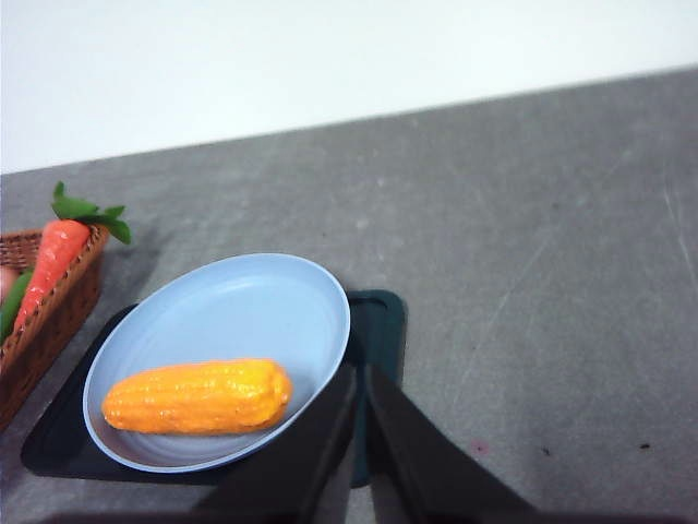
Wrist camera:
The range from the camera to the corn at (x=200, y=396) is 30 cm.
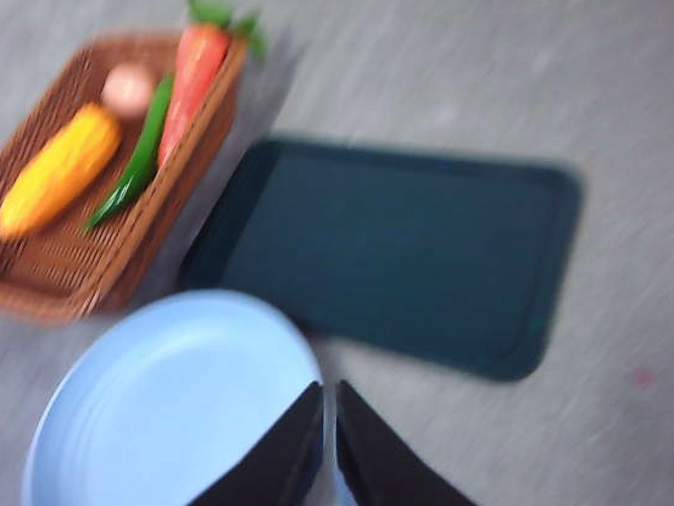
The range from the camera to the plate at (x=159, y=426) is 36 cm.
